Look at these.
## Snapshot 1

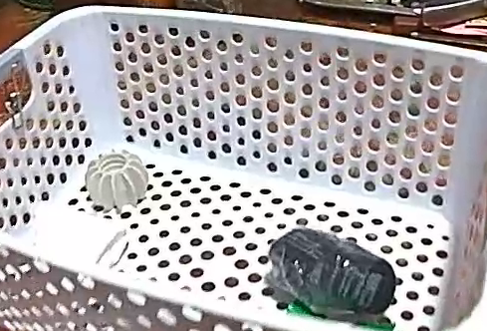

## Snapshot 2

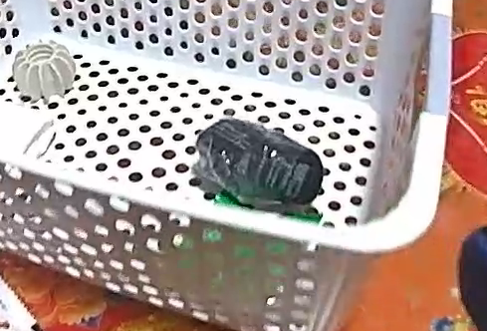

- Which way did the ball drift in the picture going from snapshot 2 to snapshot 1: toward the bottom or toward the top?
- toward the bottom
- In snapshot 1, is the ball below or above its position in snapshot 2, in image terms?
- below
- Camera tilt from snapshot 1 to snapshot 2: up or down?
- down
